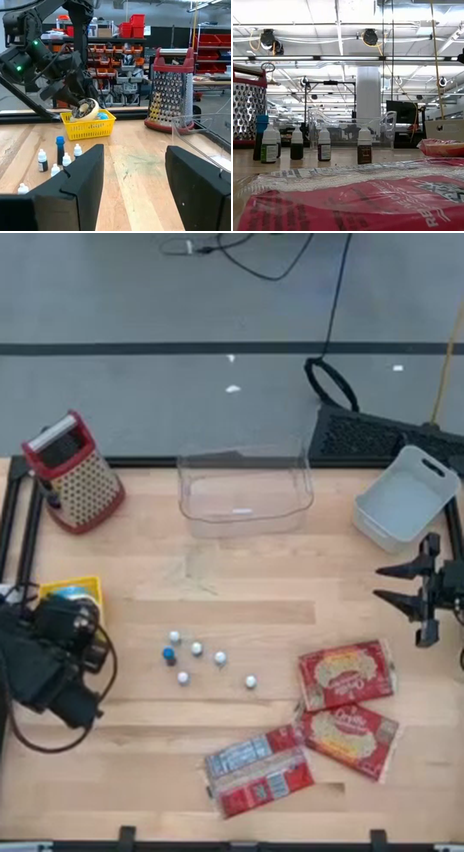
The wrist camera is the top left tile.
> Depth to pixel (14, 59), please. No need to be exact. Say it as you would aloud.
nineteen inches
> pixel (154, 108) further than 60 inches from cam
no
> How do pixel (77, 55) and pixel (169, 10) compare, which is closer to the camera?
pixel (77, 55)
> Checking: how far is the donut at (84, 110) from my camera right now? No need to be exact. Say it as you would aloud.
twenty-four inches
